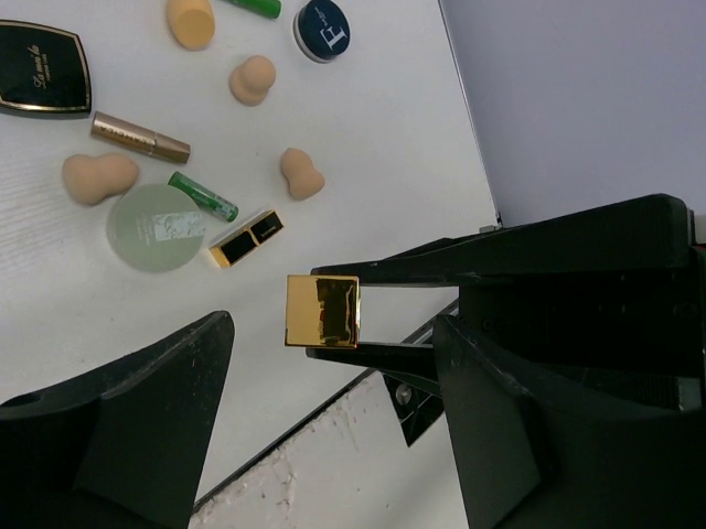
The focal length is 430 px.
How is the pale green disc positioned relative to the gripper's fingertips? Answer with x, y, z in inches, where the camera axes are x right, y down, z forward.

[-6.2, -2.2, 8.4]

